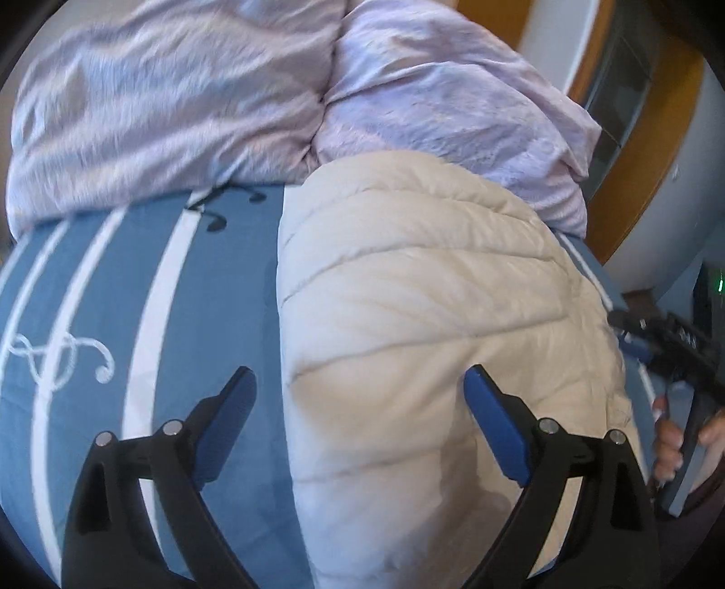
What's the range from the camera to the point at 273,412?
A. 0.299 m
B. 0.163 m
B. 0.163 m
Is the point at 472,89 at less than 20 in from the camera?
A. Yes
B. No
A. Yes
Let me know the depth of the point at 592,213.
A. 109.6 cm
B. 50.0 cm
A. 109.6 cm
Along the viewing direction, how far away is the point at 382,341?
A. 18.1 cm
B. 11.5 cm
B. 11.5 cm
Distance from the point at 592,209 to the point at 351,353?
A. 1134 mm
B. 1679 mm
B. 1679 mm
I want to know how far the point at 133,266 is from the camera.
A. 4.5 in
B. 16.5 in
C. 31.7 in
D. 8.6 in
D. 8.6 in
